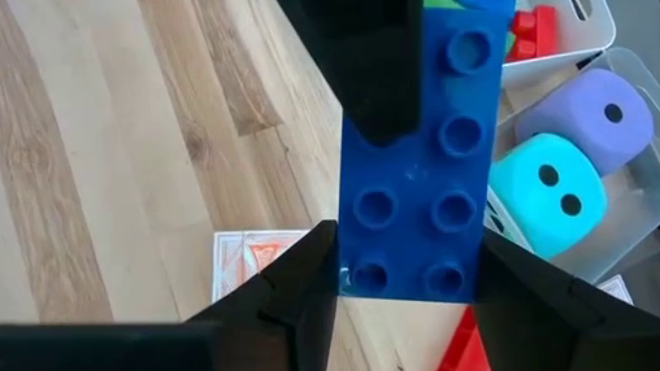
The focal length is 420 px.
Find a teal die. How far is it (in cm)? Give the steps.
Location: (546, 183)
Edge pixels: (520, 144), (582, 238)
Apparent size = sqrt((582 - 520)^2 + (238 - 144)^2) = 113 px
True size ≈ 8.4 cm
Distance from the camera = focal length * true size / apparent size = 420 * 8.4 / 113 = 31.2 cm
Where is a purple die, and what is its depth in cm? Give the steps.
Location: (594, 112)
Edge pixels: (557, 88), (615, 169)
Apparent size = sqrt((615 - 557)^2 + (169 - 88)^2) = 100 px
True size ≈ 8.1 cm
Distance from the camera = focal length * true size / apparent size = 420 * 8.1 / 100 = 34.0 cm
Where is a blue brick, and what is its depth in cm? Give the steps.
Location: (412, 183)
Edge pixels: (397, 297), (434, 8)
Apparent size = sqrt((434 - 397)^2 + (297 - 8)^2) = 291 px
True size ≈ 6.2 cm
Distance from the camera = focal length * true size / apparent size = 420 * 6.2 / 291 = 8.9 cm
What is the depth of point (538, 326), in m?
0.068
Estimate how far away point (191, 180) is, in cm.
35.0
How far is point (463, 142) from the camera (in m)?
0.086
